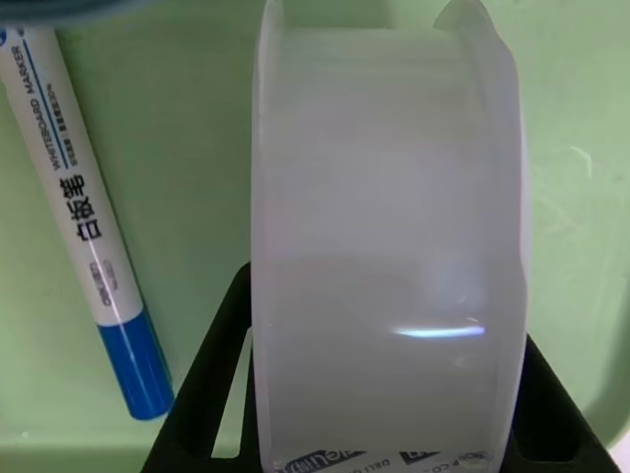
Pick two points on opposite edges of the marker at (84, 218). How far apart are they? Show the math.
Real size ≈ 1.5 cm
Edge pixels: (59, 227), (111, 209)
Size in the image = √((111 − 59)² + (227 − 209)²) = 55 px
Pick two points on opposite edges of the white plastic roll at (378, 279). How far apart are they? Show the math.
Real size ≈ 3.2 cm
Edge pixels: (252, 279), (526, 281)
Size in the image = √((526 − 252)² + (281 − 279)²) = 274 px
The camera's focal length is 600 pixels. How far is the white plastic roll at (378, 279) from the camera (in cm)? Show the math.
Distance from the camera = focal length × real size / size in the image = 600 × 3.2 / 274 = 7.0 cm
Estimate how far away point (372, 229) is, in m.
0.070
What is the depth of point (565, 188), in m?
0.175
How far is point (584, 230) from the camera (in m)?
0.181
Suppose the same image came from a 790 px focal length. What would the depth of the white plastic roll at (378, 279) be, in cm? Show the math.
Distance from the camera = focal length × real size / size in the image = 790 × 3.2 / 274 = 9.2 cm
